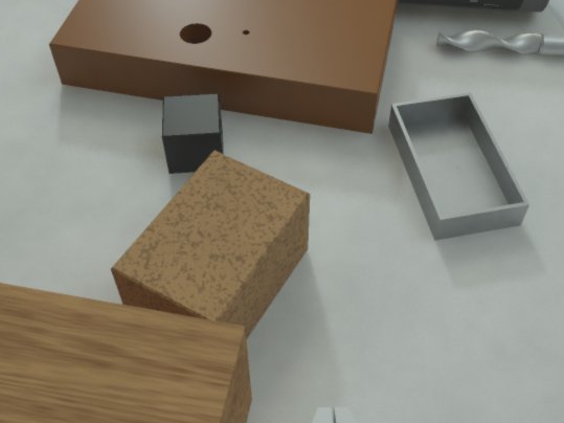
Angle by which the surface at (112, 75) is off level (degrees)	90 degrees
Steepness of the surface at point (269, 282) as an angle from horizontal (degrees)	90 degrees
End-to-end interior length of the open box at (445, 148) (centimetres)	7.3cm
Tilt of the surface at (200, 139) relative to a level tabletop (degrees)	88 degrees
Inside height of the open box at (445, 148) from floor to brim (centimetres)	1.5cm
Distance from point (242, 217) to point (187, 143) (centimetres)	7.1cm
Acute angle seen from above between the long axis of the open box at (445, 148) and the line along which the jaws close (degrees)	78 degrees
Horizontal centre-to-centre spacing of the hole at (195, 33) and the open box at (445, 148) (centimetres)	15.3cm
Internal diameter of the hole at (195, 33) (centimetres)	1.8cm
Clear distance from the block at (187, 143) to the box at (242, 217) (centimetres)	2.4cm
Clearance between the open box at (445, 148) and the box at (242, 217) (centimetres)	6.0cm
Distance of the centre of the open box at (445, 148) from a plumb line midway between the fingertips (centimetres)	19.4cm
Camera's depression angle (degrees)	53 degrees
